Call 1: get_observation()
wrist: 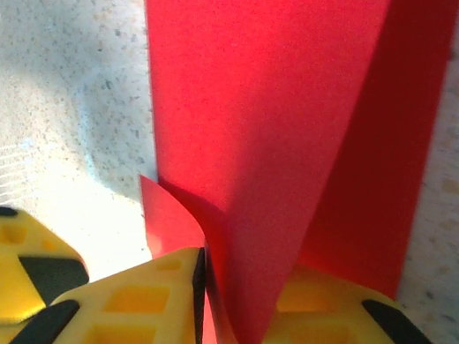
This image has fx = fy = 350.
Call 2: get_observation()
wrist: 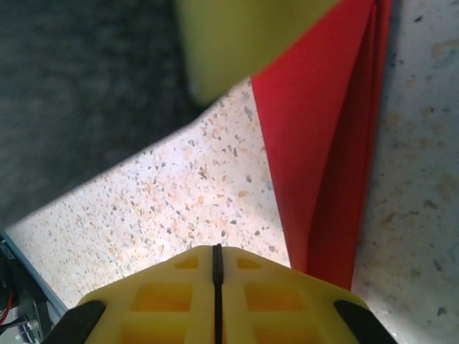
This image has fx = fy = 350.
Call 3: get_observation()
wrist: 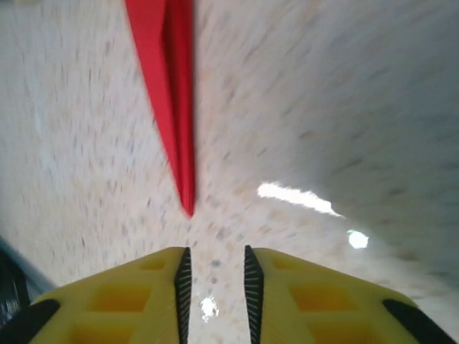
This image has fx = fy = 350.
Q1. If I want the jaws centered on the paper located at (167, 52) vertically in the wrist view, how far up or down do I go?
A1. up: 4.2 cm

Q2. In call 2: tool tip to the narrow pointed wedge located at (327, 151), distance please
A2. 4.2 cm

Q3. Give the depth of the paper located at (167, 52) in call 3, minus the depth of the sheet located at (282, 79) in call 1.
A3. 5.2 cm

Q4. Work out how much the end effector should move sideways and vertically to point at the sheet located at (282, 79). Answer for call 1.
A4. right: 1.5 cm / up: 4.8 cm

